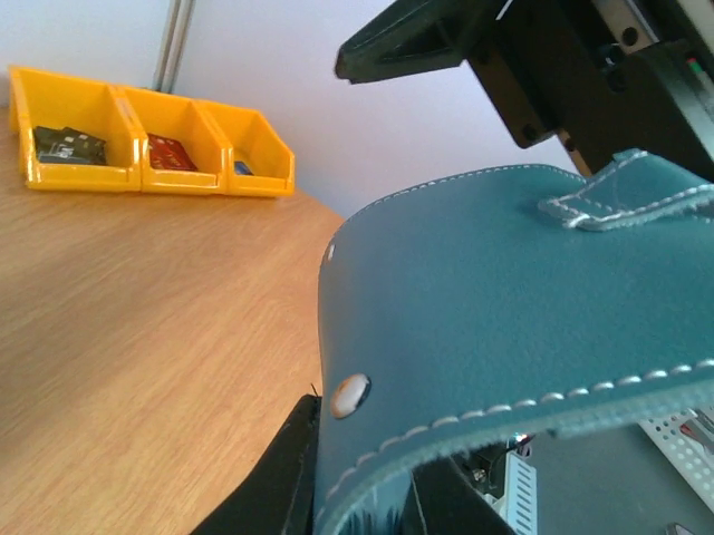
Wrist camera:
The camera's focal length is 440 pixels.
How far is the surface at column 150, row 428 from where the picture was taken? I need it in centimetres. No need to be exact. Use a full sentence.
The surface at column 150, row 428 is at a depth of 38 cm.
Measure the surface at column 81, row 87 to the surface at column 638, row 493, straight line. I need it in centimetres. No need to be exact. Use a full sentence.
The surface at column 81, row 87 and the surface at column 638, row 493 are 94 cm apart.
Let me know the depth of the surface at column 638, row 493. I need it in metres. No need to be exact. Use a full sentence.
From the lens, the surface at column 638, row 493 is about 0.60 m away.
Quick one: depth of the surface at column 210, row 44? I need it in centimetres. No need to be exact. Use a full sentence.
From the lens, the surface at column 210, row 44 is about 79 cm away.
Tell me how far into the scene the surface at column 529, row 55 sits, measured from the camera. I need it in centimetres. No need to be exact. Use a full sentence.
The z-distance from the camera to the surface at column 529, row 55 is 18 cm.
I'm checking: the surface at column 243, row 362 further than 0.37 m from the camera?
yes
